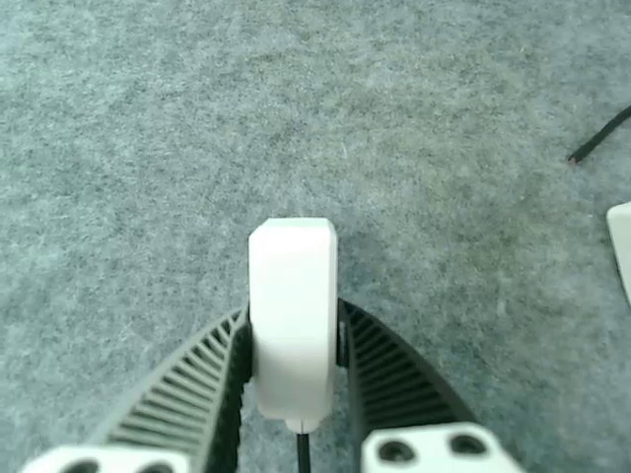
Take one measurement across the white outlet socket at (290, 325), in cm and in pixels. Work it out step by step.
True size ≈ 2.2 cm
Edges: (251, 325), (336, 325)
Apparent size = 336 - 251 = 85 px
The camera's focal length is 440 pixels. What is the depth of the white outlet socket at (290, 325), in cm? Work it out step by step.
Depth = focal length · true size / apparent size = 440 · 2.2 / 85 = 11.4 cm
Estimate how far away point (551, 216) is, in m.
0.181
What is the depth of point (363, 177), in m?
0.187
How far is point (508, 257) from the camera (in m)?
0.175
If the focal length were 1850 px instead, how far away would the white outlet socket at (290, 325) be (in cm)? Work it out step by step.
Depth = focal length · true size / apparent size = 1850 · 2.2 / 85 = 47.9 cm
